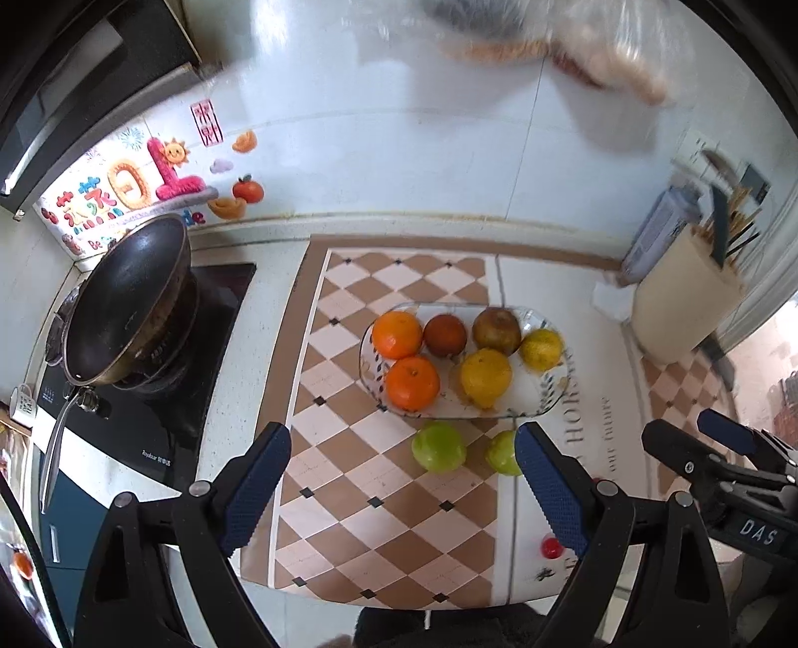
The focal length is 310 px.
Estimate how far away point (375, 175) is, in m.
0.419
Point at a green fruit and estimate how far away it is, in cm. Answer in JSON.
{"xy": [439, 448], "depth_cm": 30.0}
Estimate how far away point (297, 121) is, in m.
0.330
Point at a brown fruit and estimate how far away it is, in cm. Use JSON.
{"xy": [494, 329], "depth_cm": 35.3}
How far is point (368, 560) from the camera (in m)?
0.282
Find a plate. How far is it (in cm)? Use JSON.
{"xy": [533, 392], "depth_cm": 36.6}
